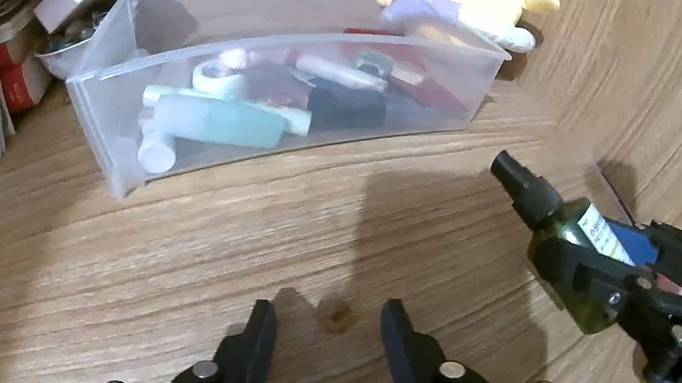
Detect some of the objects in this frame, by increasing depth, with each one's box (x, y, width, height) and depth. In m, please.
white tape roll: [192, 58, 53, 41], 0.126 m
light blue tube: [149, 94, 139, 54], 0.144 m

